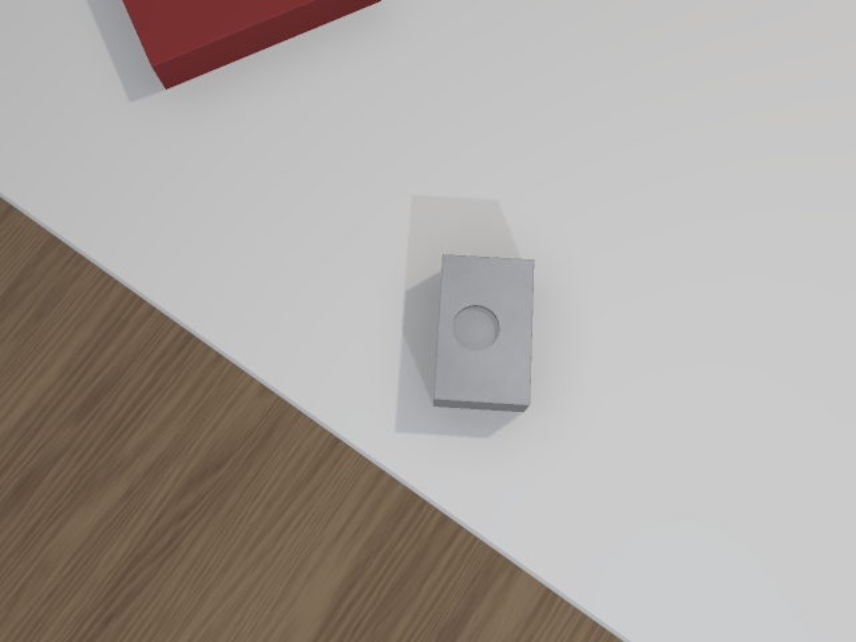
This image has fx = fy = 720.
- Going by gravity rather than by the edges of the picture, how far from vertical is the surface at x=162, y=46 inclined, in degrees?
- around 90°
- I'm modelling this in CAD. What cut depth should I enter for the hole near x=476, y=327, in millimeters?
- around 3 mm
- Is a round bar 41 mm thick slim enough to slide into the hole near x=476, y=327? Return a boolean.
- false
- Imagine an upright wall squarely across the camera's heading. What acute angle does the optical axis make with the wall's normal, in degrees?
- around 75°
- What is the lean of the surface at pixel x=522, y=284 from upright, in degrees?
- around 90°
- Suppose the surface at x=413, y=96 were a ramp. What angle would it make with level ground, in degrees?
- around 0°
